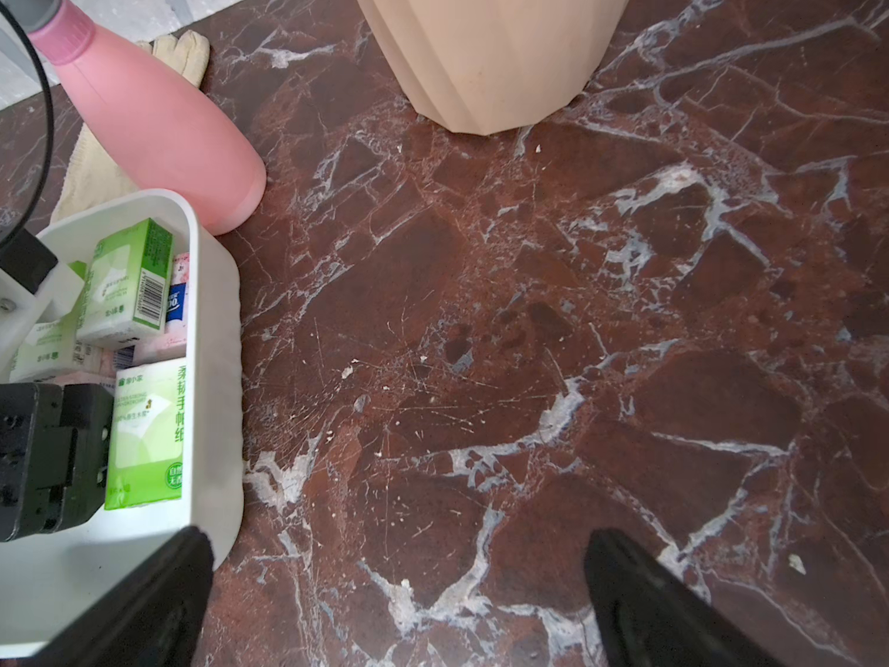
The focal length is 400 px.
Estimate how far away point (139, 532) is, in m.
0.27
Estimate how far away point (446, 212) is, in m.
0.28
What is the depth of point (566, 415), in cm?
22.5
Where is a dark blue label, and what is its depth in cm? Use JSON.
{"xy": [178, 289], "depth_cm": 28.0}
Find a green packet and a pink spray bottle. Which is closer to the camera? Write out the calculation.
Green packet: pixel (146, 443), depth ≈ 21.9 cm
Pink spray bottle: pixel (170, 137), depth ≈ 25.9 cm
Comparison: 21.9 < 25.9
Answer: green packet
